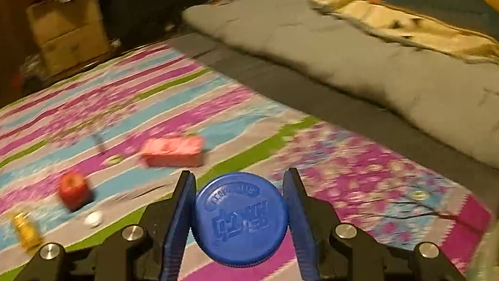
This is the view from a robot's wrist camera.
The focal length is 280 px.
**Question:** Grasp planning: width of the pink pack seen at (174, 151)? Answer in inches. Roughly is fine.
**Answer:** 3

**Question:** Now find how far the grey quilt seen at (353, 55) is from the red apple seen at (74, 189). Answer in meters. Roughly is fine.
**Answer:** 0.74

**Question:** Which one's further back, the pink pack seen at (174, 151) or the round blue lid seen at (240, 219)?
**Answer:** pink pack

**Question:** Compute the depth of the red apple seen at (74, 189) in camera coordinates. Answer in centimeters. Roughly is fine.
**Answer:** 47

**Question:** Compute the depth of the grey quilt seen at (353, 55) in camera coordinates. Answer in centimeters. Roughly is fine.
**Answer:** 71

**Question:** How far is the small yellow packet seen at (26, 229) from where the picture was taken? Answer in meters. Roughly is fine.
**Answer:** 0.39

